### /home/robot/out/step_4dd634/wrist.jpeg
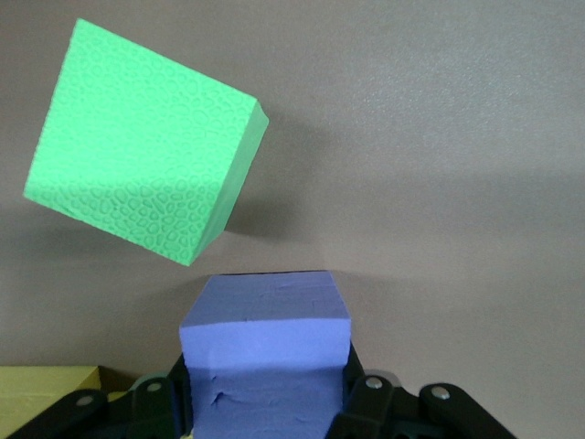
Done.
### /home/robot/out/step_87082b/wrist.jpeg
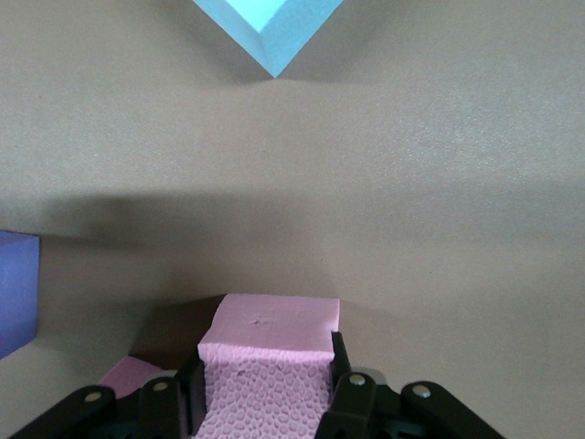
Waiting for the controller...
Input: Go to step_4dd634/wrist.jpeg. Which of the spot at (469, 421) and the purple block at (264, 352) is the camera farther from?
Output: the purple block at (264, 352)
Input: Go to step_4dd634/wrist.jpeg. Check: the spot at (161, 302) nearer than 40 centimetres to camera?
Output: yes
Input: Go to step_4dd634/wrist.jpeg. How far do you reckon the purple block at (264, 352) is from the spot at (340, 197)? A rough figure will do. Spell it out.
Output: nine centimetres
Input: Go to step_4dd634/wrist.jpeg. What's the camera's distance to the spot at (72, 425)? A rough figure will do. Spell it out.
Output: nine centimetres
